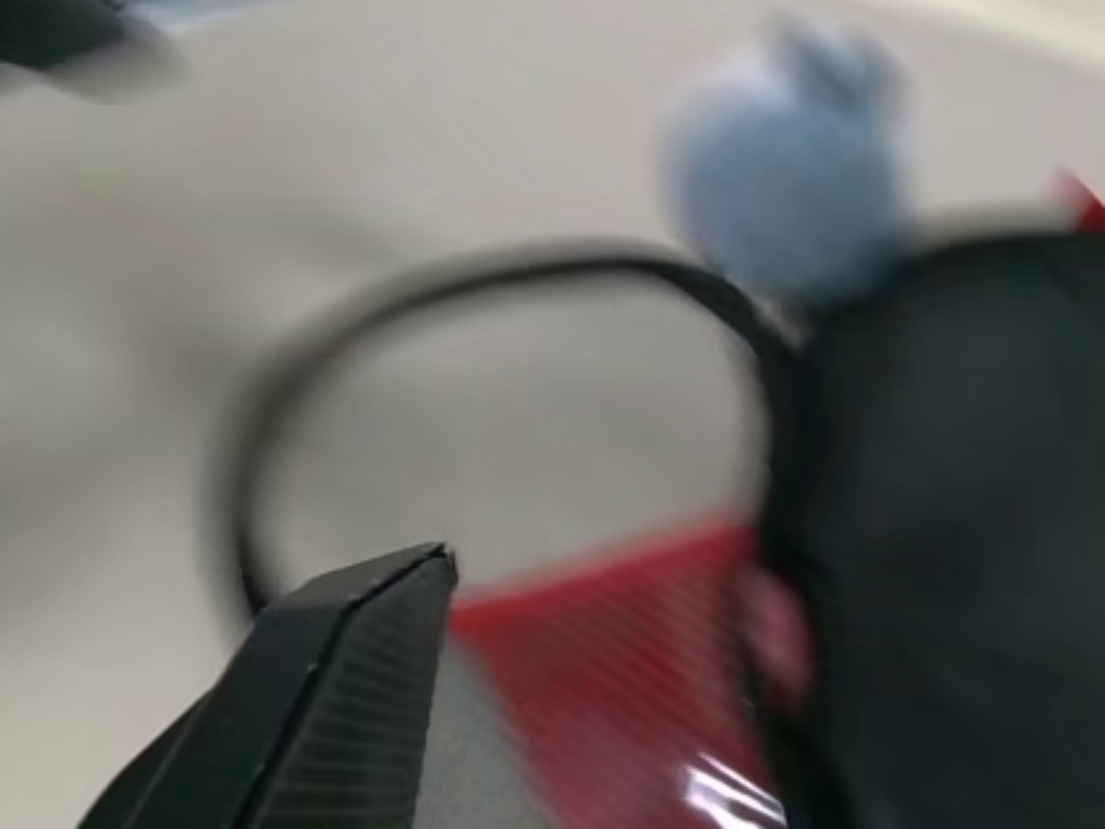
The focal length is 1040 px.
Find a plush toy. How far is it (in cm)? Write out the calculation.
Location: (798, 169)
Edge pixels: (669, 175), (898, 163)
Apparent size = sqrt((898 - 669)**2 + (175 - 163)**2) = 229 px
Actual size ~ 7.0 cm
Depth = focal length * actual size / apparent size = 1040 * 7.0 / 229 = 31.8 cm
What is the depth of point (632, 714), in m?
0.248
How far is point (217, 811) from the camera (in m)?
0.061
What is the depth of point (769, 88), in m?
0.297
